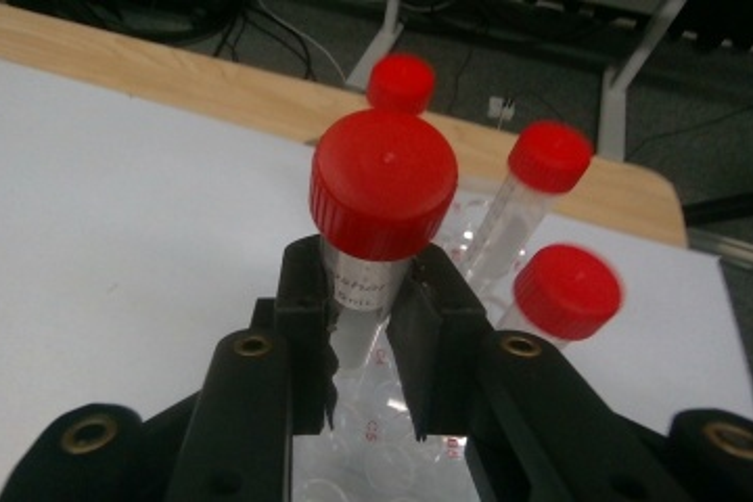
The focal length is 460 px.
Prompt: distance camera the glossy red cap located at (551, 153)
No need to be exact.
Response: 13 cm

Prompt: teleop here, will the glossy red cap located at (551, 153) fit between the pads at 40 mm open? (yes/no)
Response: yes

